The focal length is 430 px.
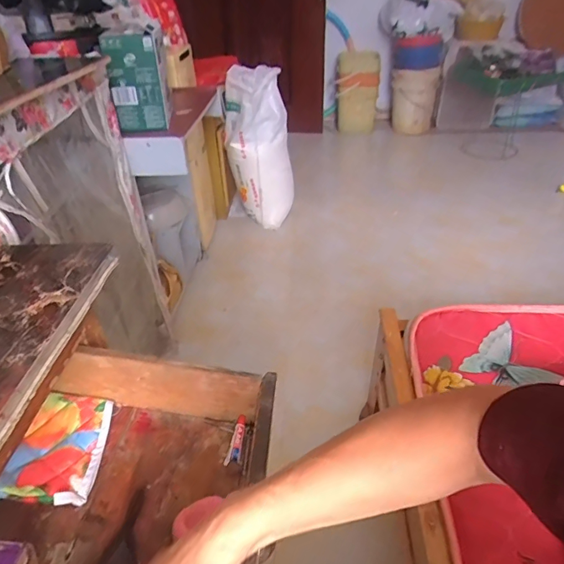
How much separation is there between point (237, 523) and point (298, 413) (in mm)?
995

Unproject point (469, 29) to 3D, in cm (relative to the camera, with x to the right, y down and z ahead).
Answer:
(67.4, -90.7, 153.9)

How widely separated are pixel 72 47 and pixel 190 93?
1.711 ft

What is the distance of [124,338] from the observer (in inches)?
42.34

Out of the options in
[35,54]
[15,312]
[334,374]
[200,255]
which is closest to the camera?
[15,312]

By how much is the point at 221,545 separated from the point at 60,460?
10.53 inches

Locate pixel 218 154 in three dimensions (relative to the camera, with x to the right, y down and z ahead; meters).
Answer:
(-0.286, -0.568, 1.914)

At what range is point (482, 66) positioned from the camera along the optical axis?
1718mm

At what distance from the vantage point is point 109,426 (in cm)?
51.5

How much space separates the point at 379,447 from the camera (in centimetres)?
32.3

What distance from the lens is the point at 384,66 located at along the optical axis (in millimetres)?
2227

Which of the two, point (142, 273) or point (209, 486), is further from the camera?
point (142, 273)

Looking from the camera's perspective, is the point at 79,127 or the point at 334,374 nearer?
the point at 79,127

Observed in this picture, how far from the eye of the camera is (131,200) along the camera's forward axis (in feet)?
3.591

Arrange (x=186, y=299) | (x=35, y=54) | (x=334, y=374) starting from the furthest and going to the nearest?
(x=186, y=299), (x=334, y=374), (x=35, y=54)

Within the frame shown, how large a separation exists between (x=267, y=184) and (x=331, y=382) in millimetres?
961

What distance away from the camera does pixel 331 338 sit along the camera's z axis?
1478 mm

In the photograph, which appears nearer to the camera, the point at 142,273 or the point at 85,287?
the point at 85,287

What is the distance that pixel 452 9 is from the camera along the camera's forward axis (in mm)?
1556

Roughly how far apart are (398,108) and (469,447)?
2378mm

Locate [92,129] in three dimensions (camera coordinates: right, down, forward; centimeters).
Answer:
(-39.0, -31.5, 88.3)

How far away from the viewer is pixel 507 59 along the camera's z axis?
158.9 centimetres

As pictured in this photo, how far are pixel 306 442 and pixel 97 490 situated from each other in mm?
894
